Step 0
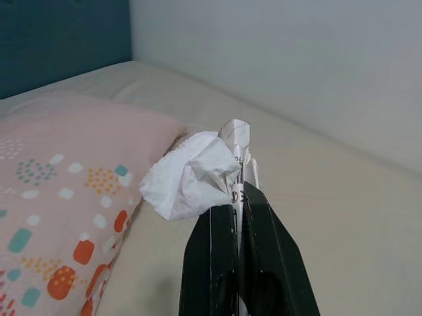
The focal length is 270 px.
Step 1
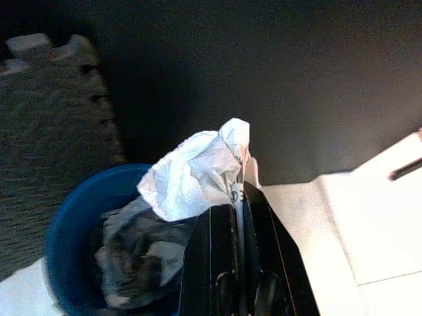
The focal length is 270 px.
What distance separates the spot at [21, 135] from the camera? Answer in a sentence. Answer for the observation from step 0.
The camera is separated from the spot at [21, 135] by 45.2 cm.
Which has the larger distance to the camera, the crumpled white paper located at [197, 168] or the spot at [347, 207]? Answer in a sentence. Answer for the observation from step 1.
Of the pair the crumpled white paper located at [197, 168] and the spot at [347, 207], the one farther out is the spot at [347, 207].
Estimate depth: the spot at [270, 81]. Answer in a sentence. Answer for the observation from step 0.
From the lens, the spot at [270, 81] is about 85.3 cm away.
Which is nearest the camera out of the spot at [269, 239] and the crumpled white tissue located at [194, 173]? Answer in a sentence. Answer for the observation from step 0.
Between the crumpled white tissue located at [194, 173] and the spot at [269, 239], the nearer to the camera turns out to be the spot at [269, 239].
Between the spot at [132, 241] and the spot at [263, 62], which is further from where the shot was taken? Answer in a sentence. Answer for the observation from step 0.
Measured from the camera, the farther of the spot at [263, 62] and the spot at [132, 241] is the spot at [263, 62].
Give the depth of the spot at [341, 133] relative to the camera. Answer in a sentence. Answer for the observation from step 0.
The z-distance from the camera to the spot at [341, 133] is 82.1 cm.
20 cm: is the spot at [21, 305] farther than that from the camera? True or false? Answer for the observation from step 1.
true
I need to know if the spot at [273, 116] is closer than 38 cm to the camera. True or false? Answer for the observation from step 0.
false
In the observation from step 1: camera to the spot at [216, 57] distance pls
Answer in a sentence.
The spot at [216, 57] sits 30.5 cm from the camera.
